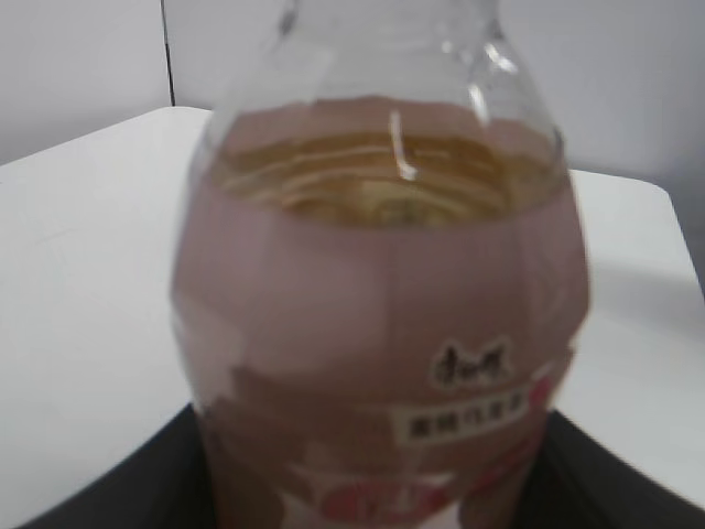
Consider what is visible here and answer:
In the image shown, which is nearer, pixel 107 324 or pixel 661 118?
pixel 107 324

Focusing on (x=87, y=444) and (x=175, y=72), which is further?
(x=175, y=72)

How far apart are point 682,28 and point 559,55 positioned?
90 millimetres

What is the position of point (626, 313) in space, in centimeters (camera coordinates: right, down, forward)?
(15.8, 3.7, 31.8)

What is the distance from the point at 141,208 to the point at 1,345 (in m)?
0.154

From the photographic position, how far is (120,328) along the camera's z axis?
291 mm

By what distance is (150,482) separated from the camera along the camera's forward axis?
0.070 meters

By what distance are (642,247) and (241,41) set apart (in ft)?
1.401

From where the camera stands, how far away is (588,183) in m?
0.478

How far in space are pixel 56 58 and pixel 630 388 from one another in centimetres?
54.3

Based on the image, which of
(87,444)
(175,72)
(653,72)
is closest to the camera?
(87,444)

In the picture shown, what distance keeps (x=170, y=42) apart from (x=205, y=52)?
0.163ft

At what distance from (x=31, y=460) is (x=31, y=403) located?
1.28 inches

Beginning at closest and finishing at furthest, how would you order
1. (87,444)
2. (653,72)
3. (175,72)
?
1. (87,444)
2. (653,72)
3. (175,72)

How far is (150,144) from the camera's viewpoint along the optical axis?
20.18 inches

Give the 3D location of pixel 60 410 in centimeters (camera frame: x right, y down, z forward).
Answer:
(-13.2, 7.2, 24.3)

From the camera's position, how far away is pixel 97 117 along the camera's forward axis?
571 mm

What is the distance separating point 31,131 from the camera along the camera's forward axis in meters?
0.514

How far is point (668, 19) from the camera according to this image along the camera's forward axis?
0.417 meters

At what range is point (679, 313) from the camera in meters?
0.321

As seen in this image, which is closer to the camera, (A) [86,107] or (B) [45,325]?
(B) [45,325]

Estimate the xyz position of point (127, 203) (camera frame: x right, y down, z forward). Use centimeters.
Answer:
(-17.3, -3.5, 41.2)

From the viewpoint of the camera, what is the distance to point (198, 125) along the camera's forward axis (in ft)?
1.862
